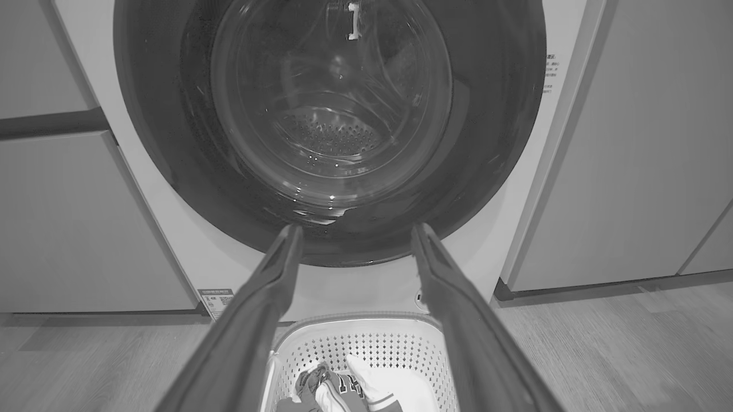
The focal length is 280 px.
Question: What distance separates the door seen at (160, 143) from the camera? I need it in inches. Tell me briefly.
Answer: Approximately 13.8 in.

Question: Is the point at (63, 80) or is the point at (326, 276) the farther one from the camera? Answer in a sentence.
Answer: My answer is the point at (326, 276).

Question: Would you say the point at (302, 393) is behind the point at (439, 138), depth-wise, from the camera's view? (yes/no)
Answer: Yes.

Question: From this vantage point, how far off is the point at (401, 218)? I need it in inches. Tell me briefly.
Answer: 16.6 in, roughly.

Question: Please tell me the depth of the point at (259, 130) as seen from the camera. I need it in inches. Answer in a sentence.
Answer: The depth is 16.0 in.

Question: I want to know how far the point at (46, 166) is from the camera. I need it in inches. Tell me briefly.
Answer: 15.3 in, roughly.

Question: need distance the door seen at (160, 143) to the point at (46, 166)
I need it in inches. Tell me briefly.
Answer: Estimated: 8.3 in.

